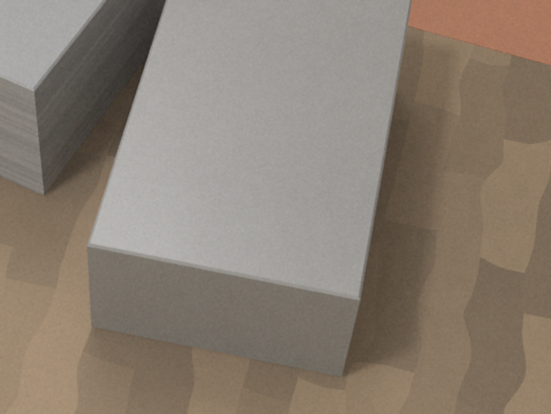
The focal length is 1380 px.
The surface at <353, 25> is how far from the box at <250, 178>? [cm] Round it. 8 centimetres
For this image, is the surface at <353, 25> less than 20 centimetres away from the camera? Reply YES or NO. NO
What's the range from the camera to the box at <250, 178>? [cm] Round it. 44 centimetres
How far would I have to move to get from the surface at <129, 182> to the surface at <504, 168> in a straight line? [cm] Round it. 15 centimetres
